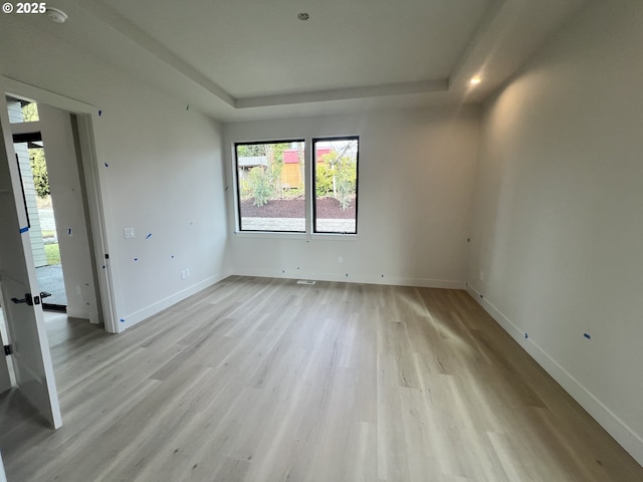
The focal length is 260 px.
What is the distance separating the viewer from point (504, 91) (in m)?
3.10

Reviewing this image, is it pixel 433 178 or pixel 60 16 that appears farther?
pixel 433 178

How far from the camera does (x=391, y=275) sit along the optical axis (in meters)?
4.50

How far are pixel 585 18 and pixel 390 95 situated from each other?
1933 millimetres

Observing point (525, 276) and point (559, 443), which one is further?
point (525, 276)

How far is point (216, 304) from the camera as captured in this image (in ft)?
12.2

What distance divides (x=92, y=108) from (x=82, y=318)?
2464mm

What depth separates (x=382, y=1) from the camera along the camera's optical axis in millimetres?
2037

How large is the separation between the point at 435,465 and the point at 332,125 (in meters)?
4.31

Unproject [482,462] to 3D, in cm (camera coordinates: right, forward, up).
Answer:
(90, 146, -124)

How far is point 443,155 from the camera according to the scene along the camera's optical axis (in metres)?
4.04

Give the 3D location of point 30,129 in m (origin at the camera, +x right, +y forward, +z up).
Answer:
(-3.34, 3.00, 1.29)

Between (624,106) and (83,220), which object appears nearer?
(624,106)

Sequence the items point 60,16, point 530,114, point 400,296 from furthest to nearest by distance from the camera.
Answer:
1. point 400,296
2. point 530,114
3. point 60,16

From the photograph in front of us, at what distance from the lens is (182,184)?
3799 mm

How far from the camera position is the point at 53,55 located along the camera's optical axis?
226 centimetres

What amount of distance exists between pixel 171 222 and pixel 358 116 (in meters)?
3.26

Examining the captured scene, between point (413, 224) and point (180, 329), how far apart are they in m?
3.63

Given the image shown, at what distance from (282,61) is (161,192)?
2218 mm

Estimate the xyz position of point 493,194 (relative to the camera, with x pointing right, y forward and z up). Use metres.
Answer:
(2.21, 3.36, 0.60)

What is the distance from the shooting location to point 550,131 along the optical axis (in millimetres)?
2295

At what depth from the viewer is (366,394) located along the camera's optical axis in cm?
200

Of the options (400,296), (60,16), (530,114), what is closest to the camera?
(60,16)
